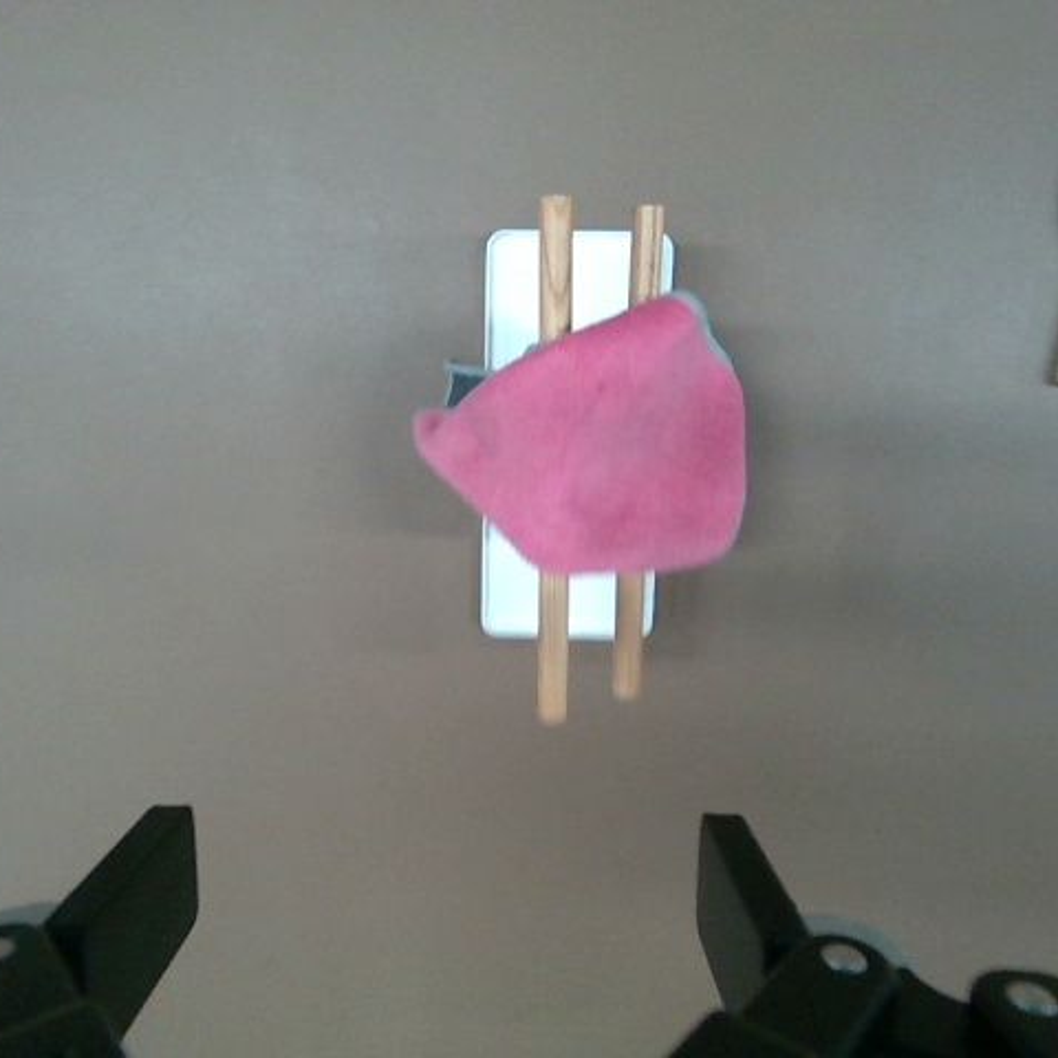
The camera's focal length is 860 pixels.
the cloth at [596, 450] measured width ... 5.4 inches
